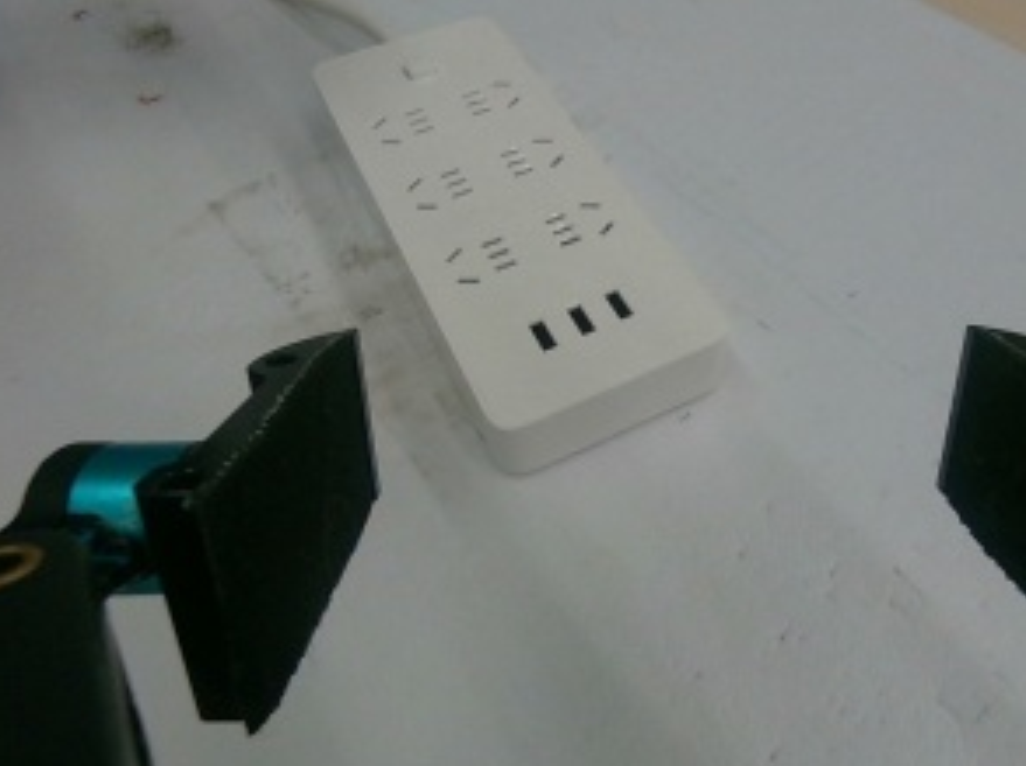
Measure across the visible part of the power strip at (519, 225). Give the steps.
Physical span ~ 8.3 cm
Edges: (414, 275), (614, 182)
Apparent span = sqrt((614 - 414)**2 + (275 - 182)**2) = 221 px
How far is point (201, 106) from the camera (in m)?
0.364
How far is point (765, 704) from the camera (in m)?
0.213
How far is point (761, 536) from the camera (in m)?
0.241
